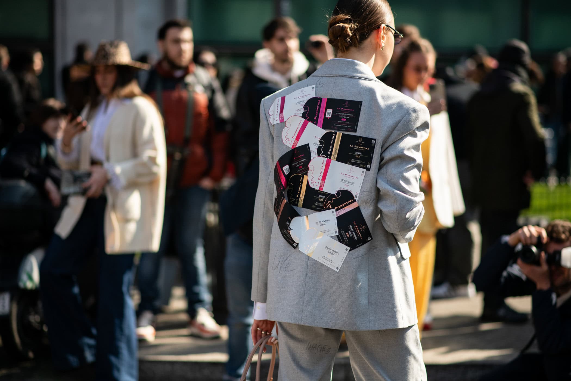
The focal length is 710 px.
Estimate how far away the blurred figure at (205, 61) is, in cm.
801.6
